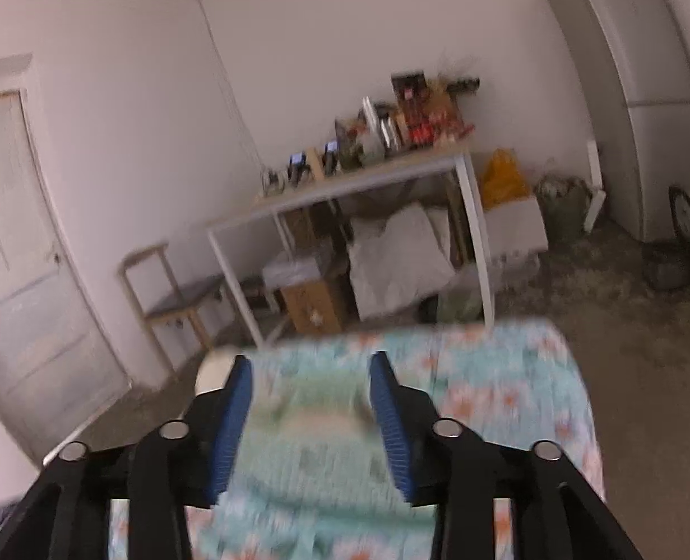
lens-to-spot at 389,127 distance - 1.36 meters.
Euclidean distance the spot at 63,163 to the spot at 196,290 - 1.03 meters.
the spot at 199,21 camera distance - 2.06 meters.
d(the spot at 199,21, the spot at 389,127) - 2.14 meters.
the spot at 163,72 camera range - 1.81 meters.
viewer distance to the spot at 196,290 - 1.60 meters.
